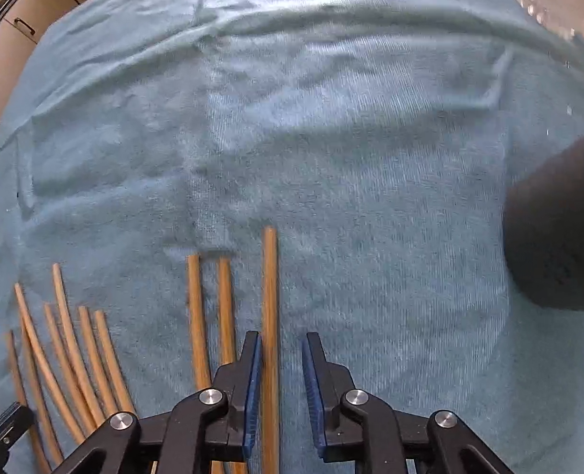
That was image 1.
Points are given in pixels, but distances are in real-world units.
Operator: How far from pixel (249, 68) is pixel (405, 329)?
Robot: 16.4 cm.
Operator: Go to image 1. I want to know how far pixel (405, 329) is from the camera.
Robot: 12.0 cm.
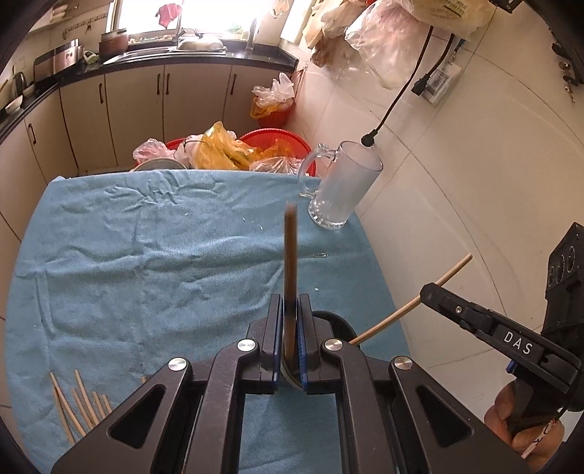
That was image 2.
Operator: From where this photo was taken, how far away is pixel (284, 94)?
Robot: 88.5 cm.
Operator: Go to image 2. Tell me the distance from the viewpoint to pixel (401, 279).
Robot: 49.1 cm.
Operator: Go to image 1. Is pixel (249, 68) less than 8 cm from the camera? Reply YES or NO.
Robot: NO.
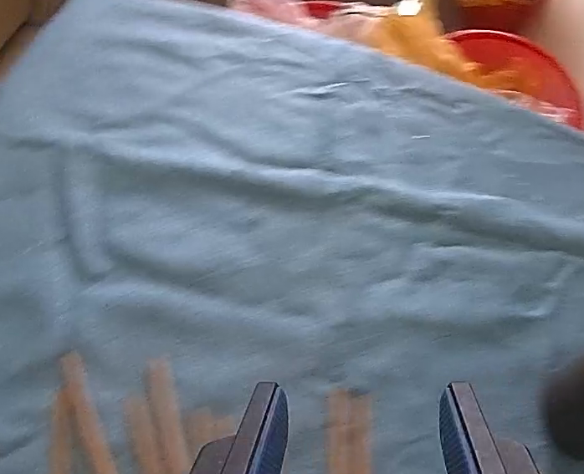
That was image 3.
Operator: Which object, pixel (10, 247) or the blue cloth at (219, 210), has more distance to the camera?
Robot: The blue cloth at (219, 210).
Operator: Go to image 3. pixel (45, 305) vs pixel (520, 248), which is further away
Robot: Pixel (520, 248).
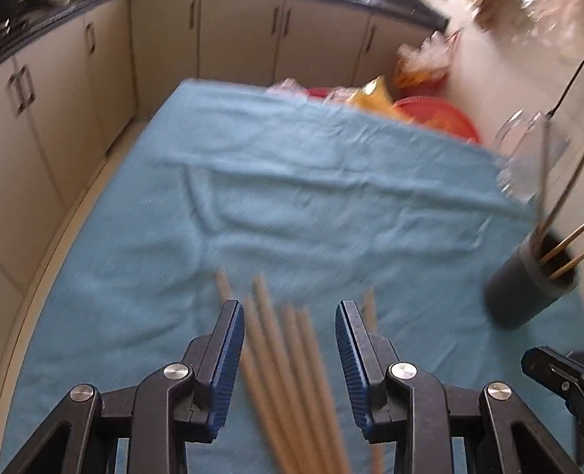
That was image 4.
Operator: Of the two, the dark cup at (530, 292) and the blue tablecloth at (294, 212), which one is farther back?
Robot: The blue tablecloth.
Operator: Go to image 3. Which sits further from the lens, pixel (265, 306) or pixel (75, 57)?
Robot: Pixel (75, 57).
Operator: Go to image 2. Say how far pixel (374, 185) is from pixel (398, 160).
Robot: 10.9 cm.
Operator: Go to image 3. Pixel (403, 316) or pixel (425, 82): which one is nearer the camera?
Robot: Pixel (403, 316).
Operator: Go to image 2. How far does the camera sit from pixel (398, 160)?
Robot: 47.2 cm.
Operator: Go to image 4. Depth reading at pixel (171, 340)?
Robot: 25.1 cm.
